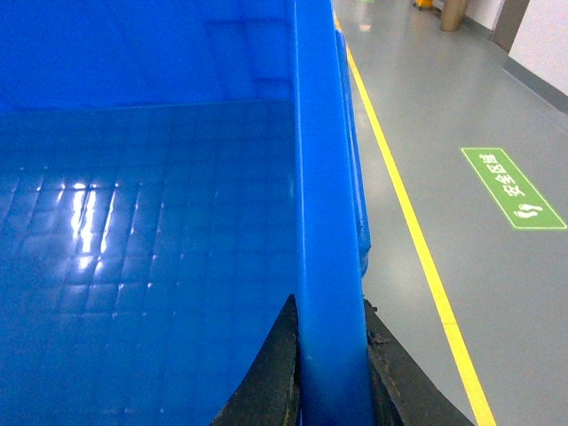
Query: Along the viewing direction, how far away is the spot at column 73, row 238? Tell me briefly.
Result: Around 0.277 m.
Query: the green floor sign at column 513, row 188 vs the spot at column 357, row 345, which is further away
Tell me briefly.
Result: The green floor sign at column 513, row 188 is further.
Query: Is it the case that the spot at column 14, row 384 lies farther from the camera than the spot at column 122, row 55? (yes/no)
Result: No
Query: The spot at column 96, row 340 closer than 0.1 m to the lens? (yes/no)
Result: No
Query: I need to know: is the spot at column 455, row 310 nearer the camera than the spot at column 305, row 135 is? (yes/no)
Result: No
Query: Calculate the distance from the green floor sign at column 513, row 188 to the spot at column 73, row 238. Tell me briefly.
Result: Approximately 2.133 m.
